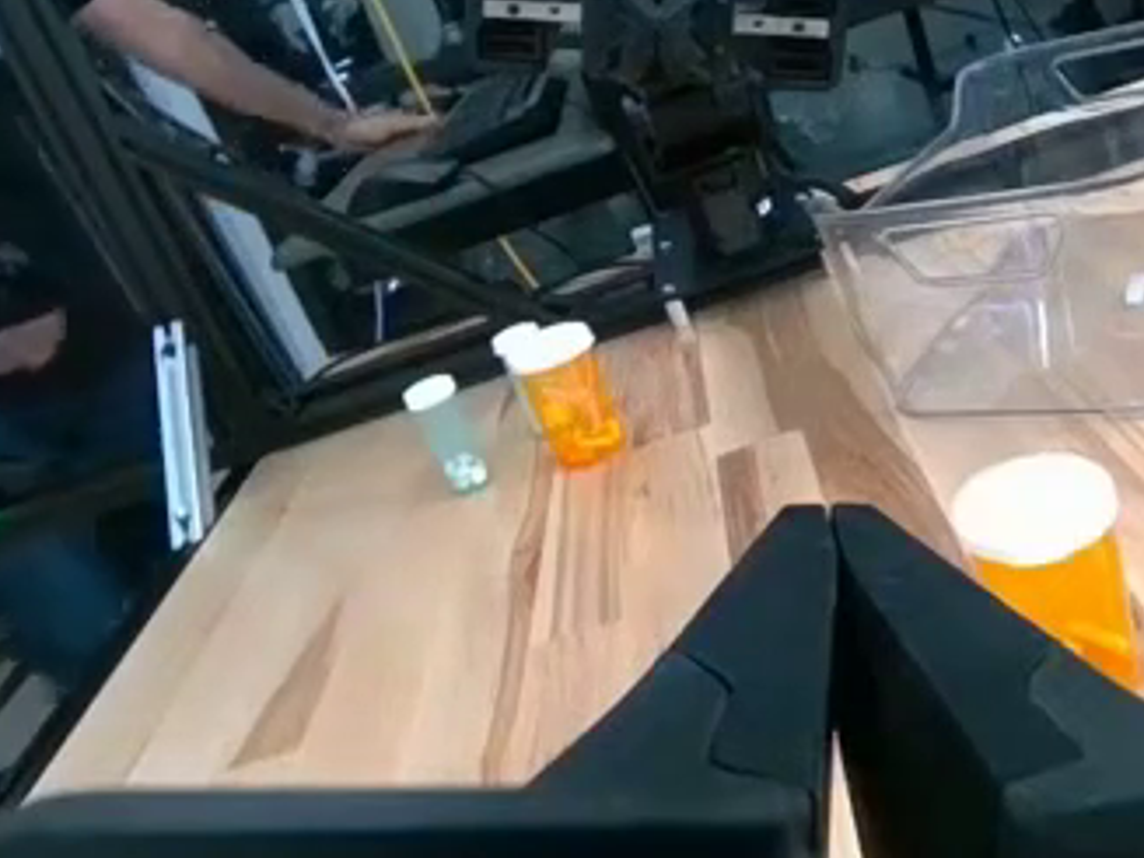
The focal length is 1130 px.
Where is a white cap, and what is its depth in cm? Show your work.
Location: (1033, 509)
Edge pixels: (953, 509), (1114, 509)
Size in pixels = 1114 − 953 = 161 px
Actual size ≈ 4.5 cm
Distance = focal length × actual size ÷ size in pixels = 1130 × 4.5 ÷ 161 = 31.6 cm
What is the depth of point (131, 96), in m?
0.692
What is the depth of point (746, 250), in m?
0.759
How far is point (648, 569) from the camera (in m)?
0.480
